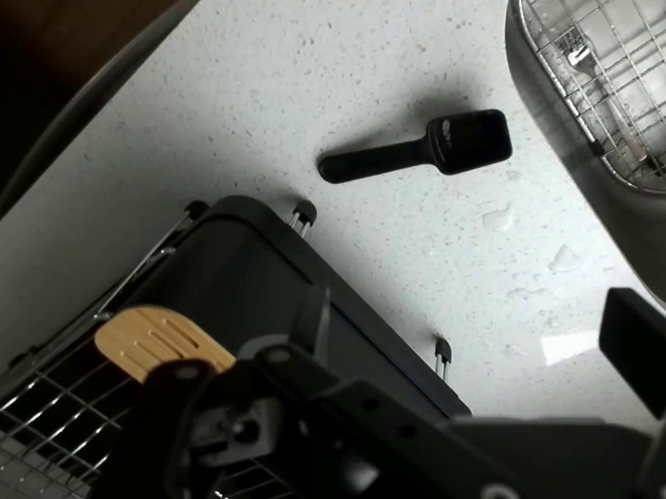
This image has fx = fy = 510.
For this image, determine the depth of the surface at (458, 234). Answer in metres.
0.425 m

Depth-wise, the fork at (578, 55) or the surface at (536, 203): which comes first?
the surface at (536, 203)

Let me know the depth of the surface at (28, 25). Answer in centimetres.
135.1 cm

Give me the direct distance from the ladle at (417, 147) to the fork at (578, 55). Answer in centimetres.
29.5 cm

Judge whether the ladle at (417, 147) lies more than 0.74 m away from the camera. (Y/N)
N

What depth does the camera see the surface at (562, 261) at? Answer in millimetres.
420 mm

